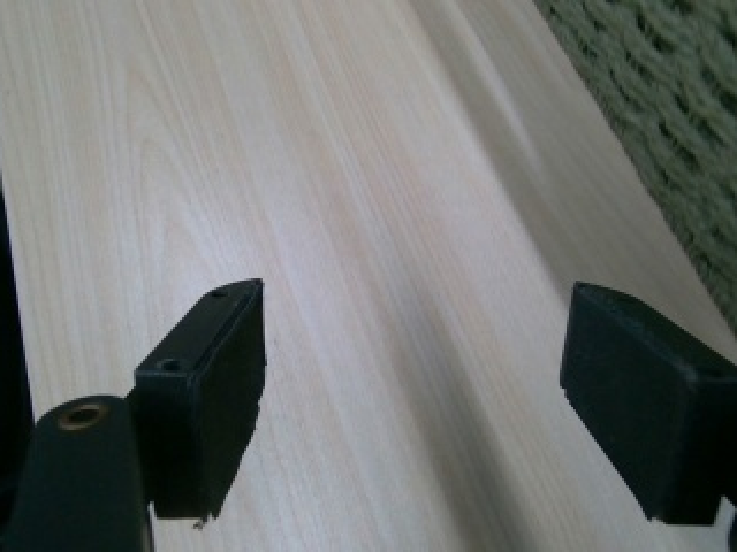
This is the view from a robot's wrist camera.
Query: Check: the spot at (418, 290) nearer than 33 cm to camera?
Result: Yes.
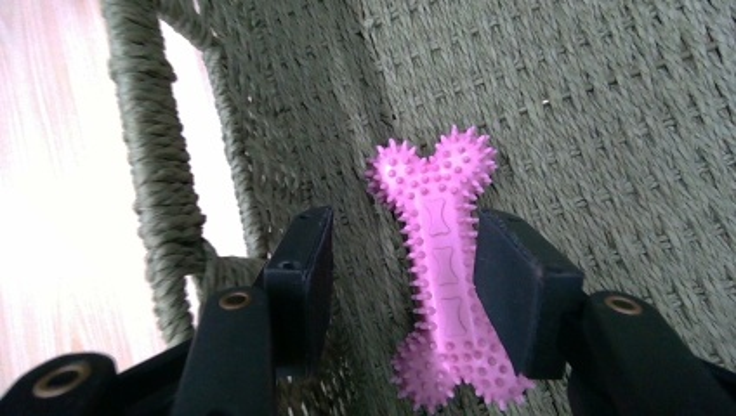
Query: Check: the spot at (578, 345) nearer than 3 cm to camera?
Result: No.
